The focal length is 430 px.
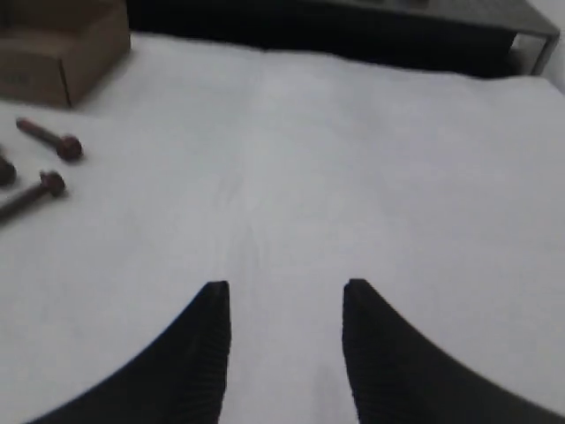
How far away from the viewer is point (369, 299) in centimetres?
10.9

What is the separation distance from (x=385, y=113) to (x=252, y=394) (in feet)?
1.047

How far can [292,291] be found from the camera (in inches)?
10.18

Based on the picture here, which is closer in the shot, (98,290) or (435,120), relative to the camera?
(98,290)

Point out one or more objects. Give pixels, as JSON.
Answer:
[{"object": "box", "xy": [53, 40]}]

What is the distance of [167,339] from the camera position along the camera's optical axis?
0.287ft

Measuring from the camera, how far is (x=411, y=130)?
423 millimetres

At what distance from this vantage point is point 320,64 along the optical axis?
0.537m

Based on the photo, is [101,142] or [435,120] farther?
[435,120]

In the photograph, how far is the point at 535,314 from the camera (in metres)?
0.260

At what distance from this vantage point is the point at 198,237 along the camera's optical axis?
0.286 metres

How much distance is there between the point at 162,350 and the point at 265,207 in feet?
0.765

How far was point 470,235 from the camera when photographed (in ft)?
1.021

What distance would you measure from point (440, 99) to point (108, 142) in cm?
34.5

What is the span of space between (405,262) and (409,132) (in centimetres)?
17.5

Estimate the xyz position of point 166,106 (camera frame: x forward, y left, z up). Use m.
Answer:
(0.425, 0.120, 0.085)

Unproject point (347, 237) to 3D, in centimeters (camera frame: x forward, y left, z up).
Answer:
(29.8, -4.0, -3.0)

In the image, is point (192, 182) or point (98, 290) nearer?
point (98, 290)
